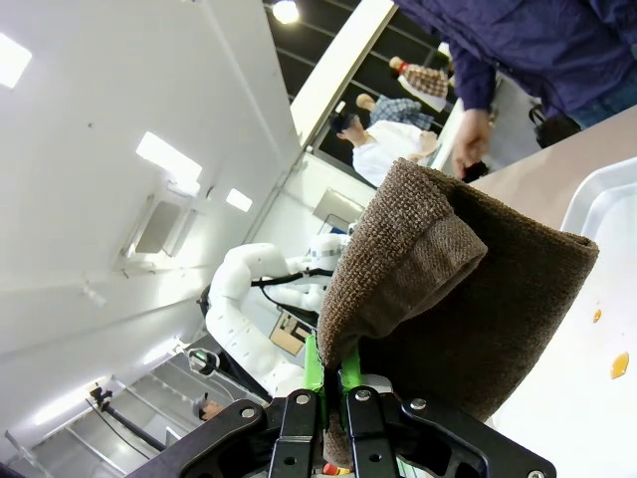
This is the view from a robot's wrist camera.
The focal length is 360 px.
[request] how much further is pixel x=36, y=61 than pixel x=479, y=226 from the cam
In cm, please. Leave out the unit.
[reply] 100.1
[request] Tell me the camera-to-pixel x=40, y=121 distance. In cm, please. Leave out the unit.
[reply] 134.3
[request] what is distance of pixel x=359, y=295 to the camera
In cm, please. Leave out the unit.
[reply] 11.4
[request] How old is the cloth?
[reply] The photo doesn't show how old the cloth is, so I can't tell.
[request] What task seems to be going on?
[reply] The robot seems to be using a cloth to wipe spills off a white tray.
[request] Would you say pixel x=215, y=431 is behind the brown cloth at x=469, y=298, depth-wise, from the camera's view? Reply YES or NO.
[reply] NO
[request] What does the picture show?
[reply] A gripper with green fingertips holds a brown cloth beside a white tray with orange-brown spots, with a white robot arm and several people in the background of a bright room.
